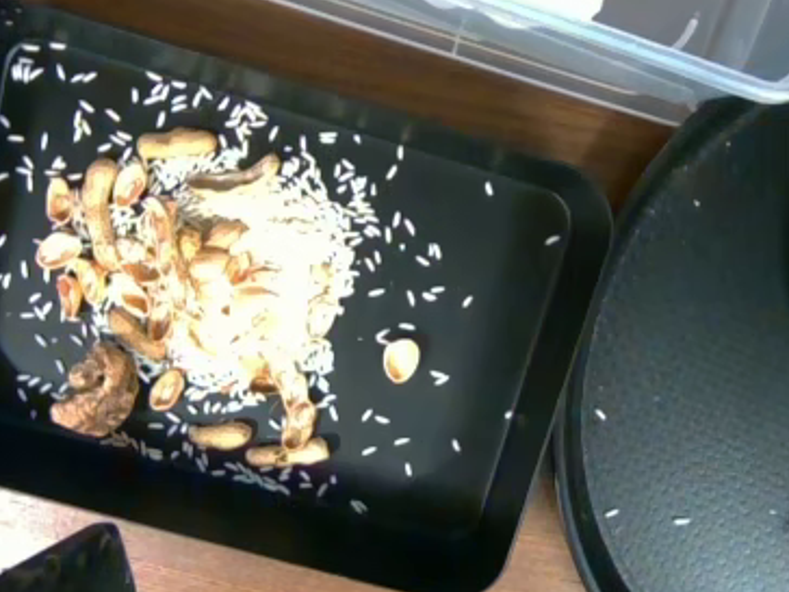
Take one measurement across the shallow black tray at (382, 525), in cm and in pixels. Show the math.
Actual span ~ 19.6 cm
Opposite edges: (159, 525), (276, 78)
Span in the image = sqrt((276 - 159)**2 + (525 - 78)**2) = 462 px
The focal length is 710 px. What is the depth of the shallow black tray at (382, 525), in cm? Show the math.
Distance from the camera = focal length * actual span / span in the image = 710 * 19.6 / 462 = 30.1 cm
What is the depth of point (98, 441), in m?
0.319
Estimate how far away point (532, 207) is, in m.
0.309
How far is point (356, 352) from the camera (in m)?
0.317
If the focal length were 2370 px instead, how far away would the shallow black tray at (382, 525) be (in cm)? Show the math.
Distance from the camera = focal length * actual span / span in the image = 2370 * 19.6 / 462 = 100.5 cm
